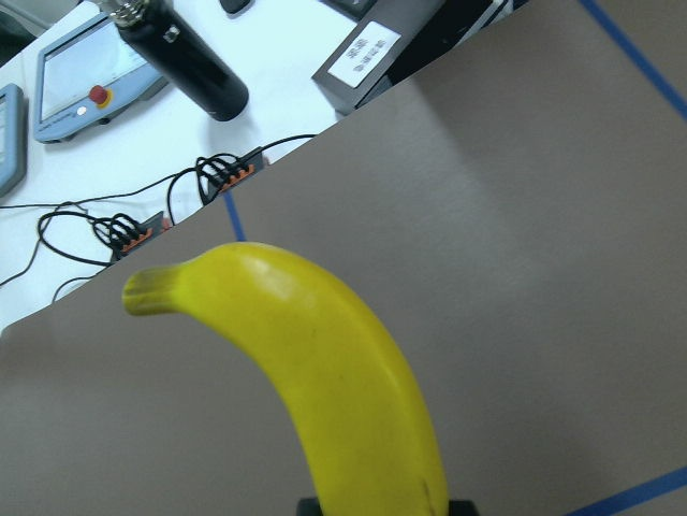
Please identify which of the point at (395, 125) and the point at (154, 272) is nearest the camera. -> point at (154, 272)
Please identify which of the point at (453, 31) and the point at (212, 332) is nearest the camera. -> point at (212, 332)
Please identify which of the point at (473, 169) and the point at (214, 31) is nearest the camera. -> point at (473, 169)
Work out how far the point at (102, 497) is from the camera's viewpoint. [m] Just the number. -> 0.491
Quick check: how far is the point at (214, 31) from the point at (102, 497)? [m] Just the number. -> 0.679
